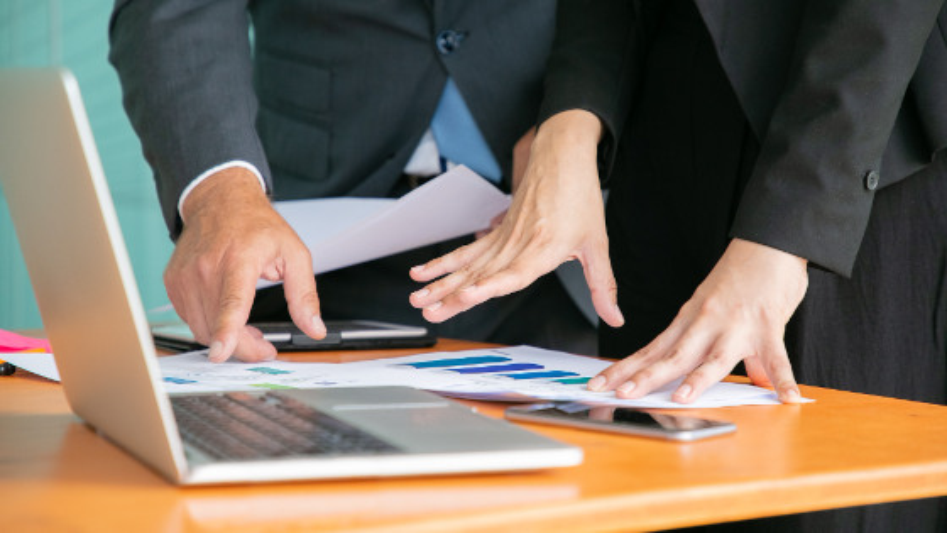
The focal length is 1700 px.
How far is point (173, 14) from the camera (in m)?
1.54
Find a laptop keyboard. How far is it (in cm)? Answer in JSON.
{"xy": [266, 427], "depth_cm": 93.9}
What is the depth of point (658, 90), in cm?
147.3
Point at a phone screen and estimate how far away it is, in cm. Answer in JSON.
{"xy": [621, 420], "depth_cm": 102.4}
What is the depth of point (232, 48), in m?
1.55
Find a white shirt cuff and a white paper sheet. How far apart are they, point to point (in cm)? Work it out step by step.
White shirt cuff: pixel (215, 171), depth ≈ 146.0 cm
White paper sheet: pixel (393, 220), depth ≈ 143.3 cm
Offset in the image plane ≈ 16.0 cm
Depth offset = 146.0 − 143.3 = 2.7 cm
Straight-line distance = √(offset in the image plane² + depth offset²) = √(16.0² + 2.7²) = 16.2 cm
